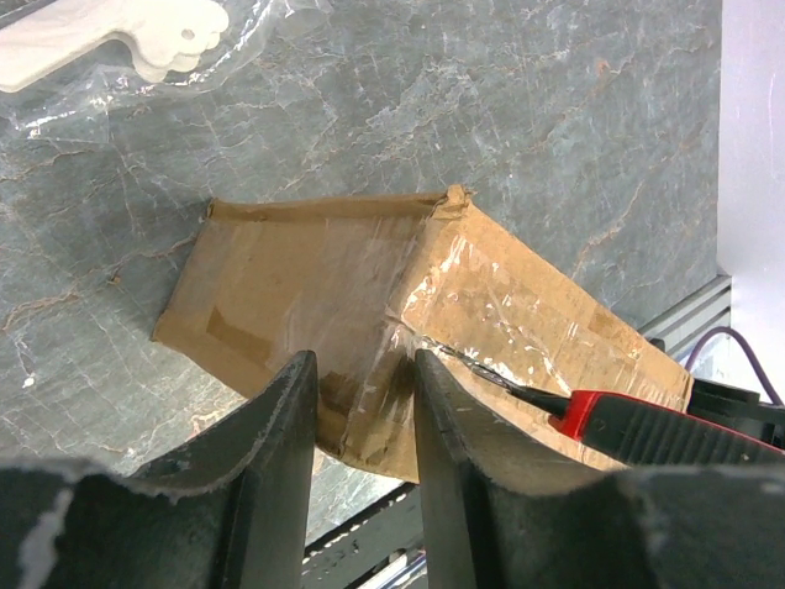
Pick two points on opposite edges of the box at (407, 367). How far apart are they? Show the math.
Physical size ≈ 7.9 cm
Opposite edges: (346, 461), (500, 226)
Apparent size = √((500 − 346)² + (461 − 226)²) = 281 px
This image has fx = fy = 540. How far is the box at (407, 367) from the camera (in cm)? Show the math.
Distance from the camera = focal length × physical size ÷ apparent size = 540 × 7.9 ÷ 281 = 15.2 cm
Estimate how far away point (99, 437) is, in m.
0.251
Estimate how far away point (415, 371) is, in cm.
13.1
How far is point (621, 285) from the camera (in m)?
0.530
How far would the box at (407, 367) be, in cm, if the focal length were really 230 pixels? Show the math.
Distance from the camera = focal length × physical size ÷ apparent size = 230 × 7.9 ÷ 281 = 6.5 cm
